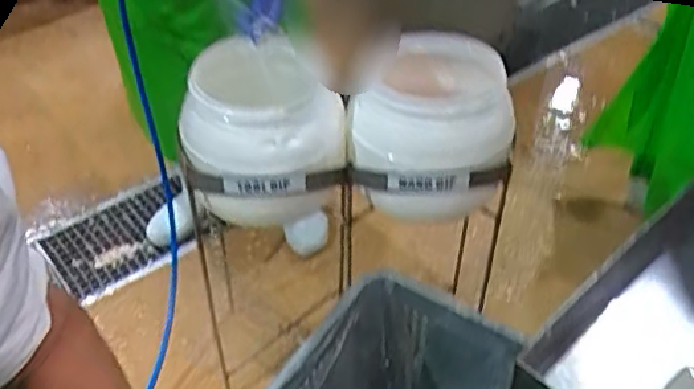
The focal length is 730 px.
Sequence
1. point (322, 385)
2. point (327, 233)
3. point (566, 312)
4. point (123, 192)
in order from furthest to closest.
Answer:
point (123, 192)
point (327, 233)
point (322, 385)
point (566, 312)

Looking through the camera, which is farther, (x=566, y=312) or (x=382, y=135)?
(x=382, y=135)

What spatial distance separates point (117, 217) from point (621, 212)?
1212 mm

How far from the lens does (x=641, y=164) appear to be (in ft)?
6.004

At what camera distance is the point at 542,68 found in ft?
7.013

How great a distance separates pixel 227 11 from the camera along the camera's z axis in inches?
43.02

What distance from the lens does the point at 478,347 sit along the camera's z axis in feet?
3.316

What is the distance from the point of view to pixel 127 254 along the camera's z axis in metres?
1.621

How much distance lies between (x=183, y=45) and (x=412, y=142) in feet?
1.486

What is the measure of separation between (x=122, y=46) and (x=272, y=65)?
0.412 m

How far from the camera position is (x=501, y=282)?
5.303 feet

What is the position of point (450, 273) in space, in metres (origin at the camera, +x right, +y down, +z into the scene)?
(0.223, 0.169, 1.576)

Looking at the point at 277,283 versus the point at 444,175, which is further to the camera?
the point at 277,283

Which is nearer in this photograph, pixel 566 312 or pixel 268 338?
pixel 566 312

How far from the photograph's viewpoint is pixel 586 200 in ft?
6.374

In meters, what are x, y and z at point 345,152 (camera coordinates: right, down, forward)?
(-0.003, -0.063, 1.101)

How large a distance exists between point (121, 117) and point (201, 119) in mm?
939

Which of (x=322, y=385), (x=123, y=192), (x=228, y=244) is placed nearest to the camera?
(x=322, y=385)

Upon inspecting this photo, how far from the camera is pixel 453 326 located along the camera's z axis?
3.328ft

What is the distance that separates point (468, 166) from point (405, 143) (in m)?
0.113

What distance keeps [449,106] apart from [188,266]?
0.651m

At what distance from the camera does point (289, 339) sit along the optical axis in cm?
141.9

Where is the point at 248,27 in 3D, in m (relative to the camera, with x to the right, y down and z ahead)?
(-0.143, -0.243, 1.065)
